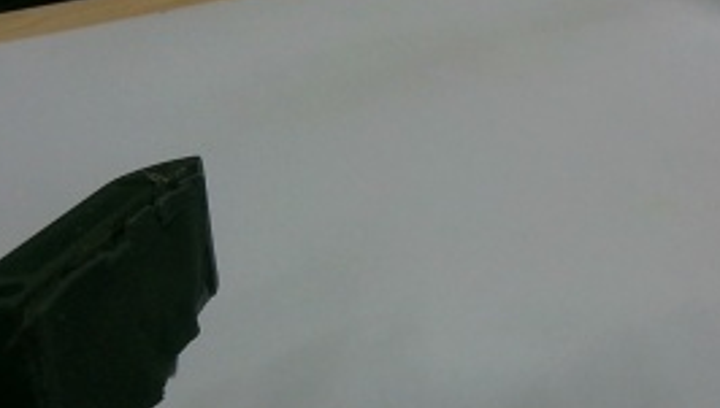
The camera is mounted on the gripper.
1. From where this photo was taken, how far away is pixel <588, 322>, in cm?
20.5 cm
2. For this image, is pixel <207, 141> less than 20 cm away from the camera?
no
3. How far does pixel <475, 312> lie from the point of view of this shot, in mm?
212 mm
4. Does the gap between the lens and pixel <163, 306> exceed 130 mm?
no
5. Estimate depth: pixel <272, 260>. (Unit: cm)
23.6 cm
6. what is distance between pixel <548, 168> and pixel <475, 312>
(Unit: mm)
92 mm
